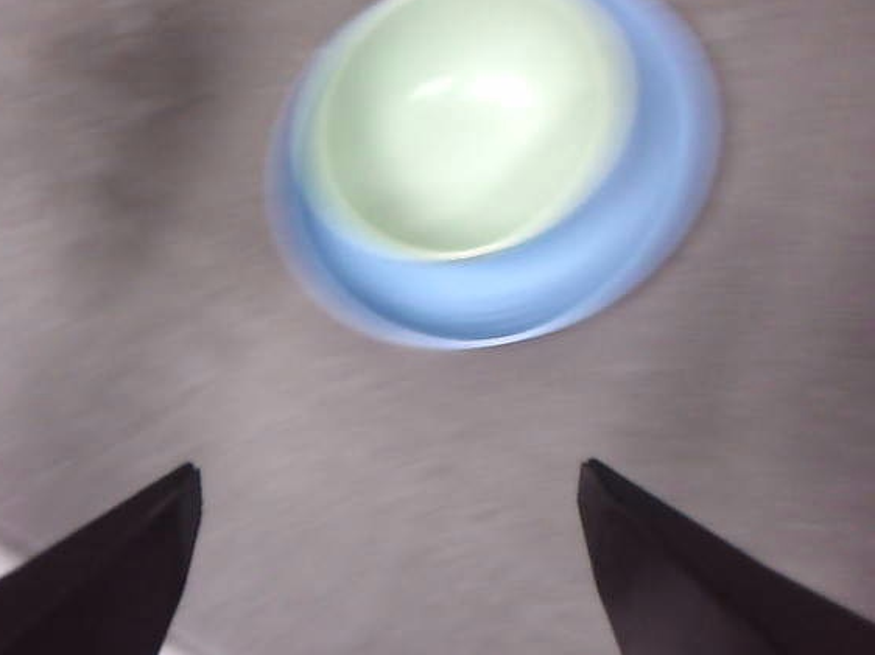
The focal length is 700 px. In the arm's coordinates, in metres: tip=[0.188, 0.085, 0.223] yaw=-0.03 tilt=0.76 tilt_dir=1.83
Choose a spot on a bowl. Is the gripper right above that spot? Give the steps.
Bowl: at (469, 109)
Where the gripper would land: (509, 539)
Error right in the picture ≈ -0.009 m
Error up in the picture ≈ 0.216 m
Picture right, in the arm's axes = (cos(yaw), sin(yaw)) = (cos(-0.03), sin(-0.03)) = (1.000, -0.030)
Picture up, in the arm's axes = (-sin(yaw), cos(yaw)) = (0.030, 1.000)
Move = error right × picture right + error up × picture up = -0.009 × (1.000, -0.030) + 0.216 × (0.030, 1.000) = (-0.003, 0.216) m
New position = tip + move = (0.188, 0.085) + (-0.003, 0.216) = (0.185, 0.301) m
Distance to move = √((-0.003)² + 0.216²) = 0.216 m
Lined up (within 0.02 m)? 0.216 ≥ 0.02, so no
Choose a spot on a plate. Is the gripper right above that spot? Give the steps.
Plate: at (502, 296)
Where the gripper would land: (509, 539)
Error right in the picture ≈ 0.003 m
Error up in the picture ≈ 0.112 m
Picture right, in the arm's axes = (cos(yaw), sin(yaw)) = (cos(-0.03), sin(-0.03)) = (1.000, -0.030)
Picture up, in the arm's axes = (-sin(yaw), cos(yaw)) = (0.030, 1.000)
Move = error right × picture right + error up × picture up = 0.003 × (1.000, -0.030) + 0.112 × (0.030, 1.000) = (0.006, 0.112) m
New position = tip + move = (0.188, 0.085) + (0.006, 0.112) = (0.194, 0.197) m
Distance to move = √(0.006² + 0.112²) = 0.112 m
Lined up (within 0.02 m)? 0.112 ≥ 0.02, so no
